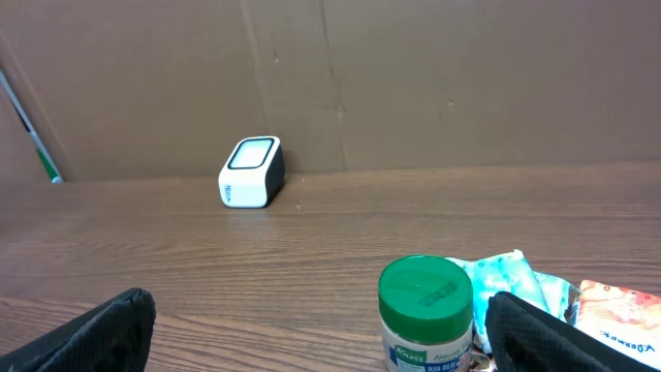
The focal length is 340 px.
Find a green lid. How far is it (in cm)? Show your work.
Pixel: (426, 287)
Edges: (379, 299), (471, 299)
Size in the image = 471 - 379 = 92 px
Real size ≈ 6.1 cm
Depth = focal length · real size / size in the image = 340 · 6.1 / 92 = 22.5 cm
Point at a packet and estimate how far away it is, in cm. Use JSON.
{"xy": [616, 313], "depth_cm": 25.7}
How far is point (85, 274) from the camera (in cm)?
46.7
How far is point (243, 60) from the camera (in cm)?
61.4
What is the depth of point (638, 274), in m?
0.317
